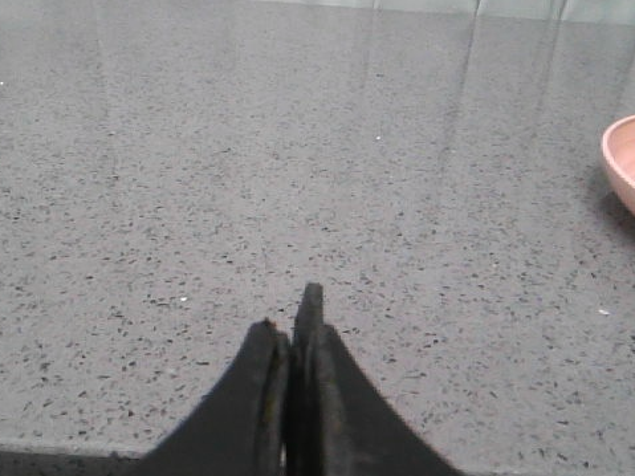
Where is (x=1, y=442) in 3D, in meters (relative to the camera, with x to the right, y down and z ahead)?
(-0.086, 0.056, 0.178)

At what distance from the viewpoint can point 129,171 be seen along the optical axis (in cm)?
32.6

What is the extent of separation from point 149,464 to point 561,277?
0.761ft

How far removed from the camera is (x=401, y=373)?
0.698 feet

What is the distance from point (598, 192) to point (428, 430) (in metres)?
0.204

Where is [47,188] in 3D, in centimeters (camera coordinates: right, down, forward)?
(-12.8, -2.3, 30.4)

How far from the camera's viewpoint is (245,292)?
24.5 cm

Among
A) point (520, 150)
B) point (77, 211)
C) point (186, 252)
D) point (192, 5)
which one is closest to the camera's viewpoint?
point (186, 252)

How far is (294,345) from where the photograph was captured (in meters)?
0.124

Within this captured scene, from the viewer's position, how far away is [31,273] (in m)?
0.245

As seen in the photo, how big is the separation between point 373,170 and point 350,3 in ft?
1.432

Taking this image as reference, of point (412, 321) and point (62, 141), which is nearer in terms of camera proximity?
point (412, 321)

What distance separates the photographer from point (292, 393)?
0.375ft

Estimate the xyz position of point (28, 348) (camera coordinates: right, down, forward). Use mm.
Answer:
(-94, 36, 210)

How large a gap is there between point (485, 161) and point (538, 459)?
0.213 m

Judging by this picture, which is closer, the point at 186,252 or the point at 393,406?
the point at 393,406

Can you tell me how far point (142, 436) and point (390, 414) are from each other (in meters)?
0.117

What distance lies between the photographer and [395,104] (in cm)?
44.5

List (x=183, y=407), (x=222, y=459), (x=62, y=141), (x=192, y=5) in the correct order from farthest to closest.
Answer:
(x=192, y=5) → (x=62, y=141) → (x=183, y=407) → (x=222, y=459)

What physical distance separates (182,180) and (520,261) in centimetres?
16.3

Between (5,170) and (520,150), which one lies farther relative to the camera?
(520,150)

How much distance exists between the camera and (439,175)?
1.146 feet

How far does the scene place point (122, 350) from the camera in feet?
0.697
